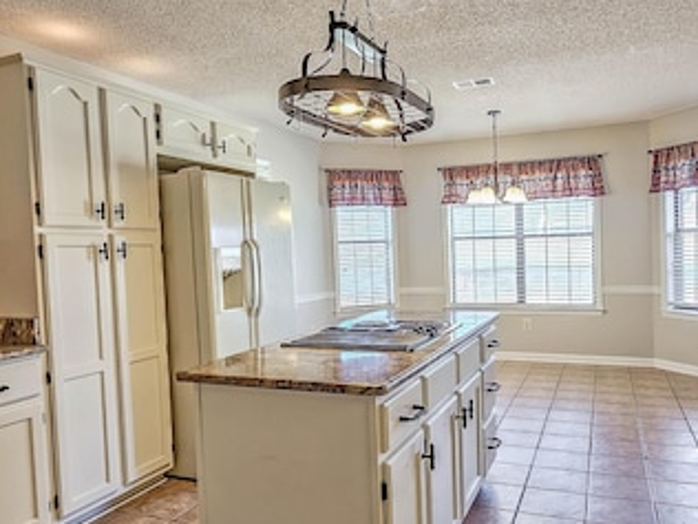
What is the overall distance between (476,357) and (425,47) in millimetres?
1845

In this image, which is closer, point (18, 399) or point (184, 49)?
point (18, 399)

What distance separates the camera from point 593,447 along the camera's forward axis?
3.67 m

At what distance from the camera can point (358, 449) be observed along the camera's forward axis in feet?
5.87

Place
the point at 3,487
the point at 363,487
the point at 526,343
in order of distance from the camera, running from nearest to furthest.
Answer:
the point at 363,487 < the point at 3,487 < the point at 526,343

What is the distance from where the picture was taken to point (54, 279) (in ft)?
8.86

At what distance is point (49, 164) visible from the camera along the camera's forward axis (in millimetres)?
2702

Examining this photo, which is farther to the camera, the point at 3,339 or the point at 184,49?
the point at 184,49

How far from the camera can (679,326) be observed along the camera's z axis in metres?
5.48

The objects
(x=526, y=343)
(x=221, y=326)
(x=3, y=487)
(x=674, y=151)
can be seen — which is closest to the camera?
(x=3, y=487)

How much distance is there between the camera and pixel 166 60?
3.69 m

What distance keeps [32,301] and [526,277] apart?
498cm

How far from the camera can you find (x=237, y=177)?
3.52 m

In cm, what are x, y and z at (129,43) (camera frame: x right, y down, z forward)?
(-124, -123, 338)

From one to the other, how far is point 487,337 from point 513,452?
1.00m

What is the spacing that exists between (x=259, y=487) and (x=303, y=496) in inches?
6.2

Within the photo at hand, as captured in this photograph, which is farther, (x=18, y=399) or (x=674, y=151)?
(x=674, y=151)

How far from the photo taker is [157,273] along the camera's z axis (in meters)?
3.33

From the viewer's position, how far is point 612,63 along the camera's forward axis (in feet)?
12.6

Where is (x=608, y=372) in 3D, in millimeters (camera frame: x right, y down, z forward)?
(2548, 1084, 5669)

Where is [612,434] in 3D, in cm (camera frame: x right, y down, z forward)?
(179, 116, 390)

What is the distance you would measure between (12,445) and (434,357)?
71.5 inches

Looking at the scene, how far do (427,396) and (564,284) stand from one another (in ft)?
14.7
